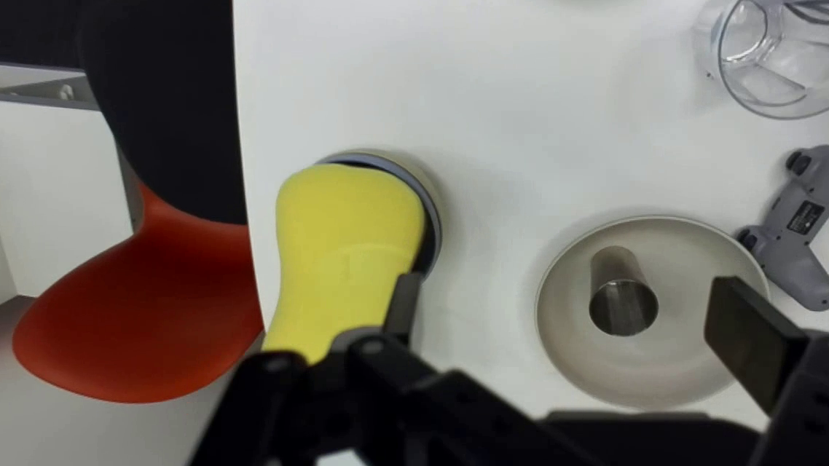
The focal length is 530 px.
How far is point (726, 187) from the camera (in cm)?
50.9
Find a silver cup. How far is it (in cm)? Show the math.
Location: (623, 299)
Edges: (588, 307), (644, 279)
Size in the image = sqrt((644 - 588)^2 + (307 - 279)^2) = 63 px
Real size: about 5.4 cm
Distance = focal length * real size / size in the image = 530 * 5.4 / 63 = 45.4 cm
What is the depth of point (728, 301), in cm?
15.0
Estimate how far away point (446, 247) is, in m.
0.584
